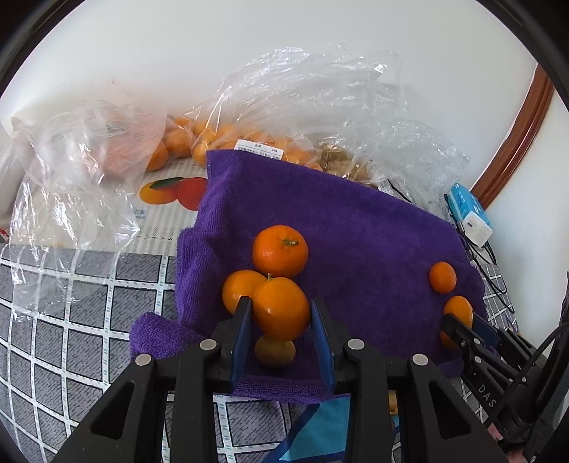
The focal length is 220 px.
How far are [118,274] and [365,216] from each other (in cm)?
26.1

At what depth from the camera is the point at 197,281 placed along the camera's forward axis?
12.2 centimetres

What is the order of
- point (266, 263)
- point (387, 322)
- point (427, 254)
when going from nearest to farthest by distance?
1. point (266, 263)
2. point (387, 322)
3. point (427, 254)

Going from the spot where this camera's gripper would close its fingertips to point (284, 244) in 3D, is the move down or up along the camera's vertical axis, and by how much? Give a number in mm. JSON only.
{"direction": "up", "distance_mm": 37}

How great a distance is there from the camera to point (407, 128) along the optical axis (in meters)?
0.258

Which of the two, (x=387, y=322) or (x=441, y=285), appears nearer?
(x=387, y=322)

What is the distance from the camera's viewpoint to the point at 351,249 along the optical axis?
0.214 metres

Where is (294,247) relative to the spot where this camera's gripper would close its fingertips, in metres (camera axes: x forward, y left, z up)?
(0.023, -0.010, 0.035)

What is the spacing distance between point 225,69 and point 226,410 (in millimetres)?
367

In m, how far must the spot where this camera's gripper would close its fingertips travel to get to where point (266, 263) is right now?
0.033

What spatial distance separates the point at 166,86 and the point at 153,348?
32.6 cm

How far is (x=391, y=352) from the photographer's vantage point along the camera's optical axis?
0.158 metres

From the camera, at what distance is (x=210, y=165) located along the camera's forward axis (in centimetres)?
19.7

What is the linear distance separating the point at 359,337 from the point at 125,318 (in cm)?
18.0

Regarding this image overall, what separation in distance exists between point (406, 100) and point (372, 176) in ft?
0.609

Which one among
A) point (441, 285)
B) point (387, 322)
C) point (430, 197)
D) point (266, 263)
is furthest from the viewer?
point (430, 197)

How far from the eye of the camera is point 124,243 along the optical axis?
0.481 feet

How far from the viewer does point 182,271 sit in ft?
0.419

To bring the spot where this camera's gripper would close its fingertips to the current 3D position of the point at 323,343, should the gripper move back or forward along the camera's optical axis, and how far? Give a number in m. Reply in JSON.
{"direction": "back", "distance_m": 0.045}

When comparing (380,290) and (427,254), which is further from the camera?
(427,254)

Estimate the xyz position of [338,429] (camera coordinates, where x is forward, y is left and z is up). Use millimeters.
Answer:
(115, -42, -133)

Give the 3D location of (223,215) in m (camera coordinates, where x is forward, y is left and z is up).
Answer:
(0.158, 0.042, 0.024)

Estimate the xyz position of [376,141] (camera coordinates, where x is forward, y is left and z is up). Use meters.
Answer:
(0.272, -0.141, 0.155)

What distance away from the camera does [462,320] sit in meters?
0.170

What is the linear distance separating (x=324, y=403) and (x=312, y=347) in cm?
4.5

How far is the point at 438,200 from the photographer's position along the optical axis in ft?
1.107
